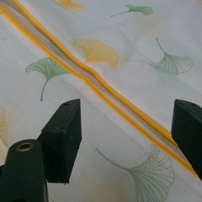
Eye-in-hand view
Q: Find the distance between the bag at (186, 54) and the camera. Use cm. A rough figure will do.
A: 22
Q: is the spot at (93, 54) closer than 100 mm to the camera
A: no
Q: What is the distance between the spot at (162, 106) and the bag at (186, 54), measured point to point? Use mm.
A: 90
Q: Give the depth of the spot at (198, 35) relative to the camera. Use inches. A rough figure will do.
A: 10
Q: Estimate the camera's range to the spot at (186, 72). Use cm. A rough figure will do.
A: 20
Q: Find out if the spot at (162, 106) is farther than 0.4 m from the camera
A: no
